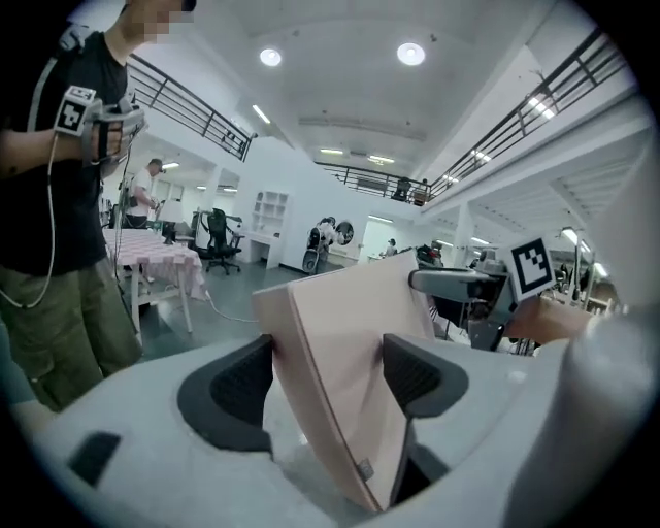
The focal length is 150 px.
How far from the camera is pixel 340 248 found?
11.805 feet

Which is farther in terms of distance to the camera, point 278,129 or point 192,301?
point 278,129

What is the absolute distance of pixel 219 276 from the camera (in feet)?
7.77

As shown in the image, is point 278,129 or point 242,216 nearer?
point 242,216

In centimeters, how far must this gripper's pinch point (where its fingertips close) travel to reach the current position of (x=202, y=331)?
168.5

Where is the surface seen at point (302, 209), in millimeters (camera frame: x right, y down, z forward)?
(-654, -1184, 3704)

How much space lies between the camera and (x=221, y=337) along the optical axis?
116.0 centimetres

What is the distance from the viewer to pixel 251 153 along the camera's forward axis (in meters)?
3.81

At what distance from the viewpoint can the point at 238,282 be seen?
7.965 feet

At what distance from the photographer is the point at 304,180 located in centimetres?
360.3

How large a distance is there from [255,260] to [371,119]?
6.43 m

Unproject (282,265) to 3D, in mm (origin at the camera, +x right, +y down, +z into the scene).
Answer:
(-1235, 199, 3966)

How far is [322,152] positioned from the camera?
23.703 ft

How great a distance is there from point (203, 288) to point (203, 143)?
3750 millimetres

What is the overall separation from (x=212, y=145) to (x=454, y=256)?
576.1 cm

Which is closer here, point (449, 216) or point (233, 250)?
point (233, 250)

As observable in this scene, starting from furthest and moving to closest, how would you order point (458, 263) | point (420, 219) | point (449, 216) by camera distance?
point (420, 219), point (449, 216), point (458, 263)

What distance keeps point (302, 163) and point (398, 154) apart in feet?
17.32

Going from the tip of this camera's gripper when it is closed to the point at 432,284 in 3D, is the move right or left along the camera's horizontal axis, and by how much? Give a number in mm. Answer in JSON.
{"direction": "right", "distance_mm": 122}

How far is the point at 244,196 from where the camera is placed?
12.733ft

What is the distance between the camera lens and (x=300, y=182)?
361.9 centimetres

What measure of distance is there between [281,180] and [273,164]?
1.864 feet

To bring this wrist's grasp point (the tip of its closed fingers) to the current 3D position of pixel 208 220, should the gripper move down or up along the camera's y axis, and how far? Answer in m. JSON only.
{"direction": "up", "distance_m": 0.711}

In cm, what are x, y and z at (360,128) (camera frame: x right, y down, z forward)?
(126.0, -525.9, 517.7)

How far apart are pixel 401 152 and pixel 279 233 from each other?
21.558ft

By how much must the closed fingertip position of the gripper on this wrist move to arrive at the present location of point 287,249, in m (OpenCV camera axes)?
(-1.084, -0.282, 3.785)

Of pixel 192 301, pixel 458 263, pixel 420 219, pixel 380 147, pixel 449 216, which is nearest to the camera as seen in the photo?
pixel 192 301
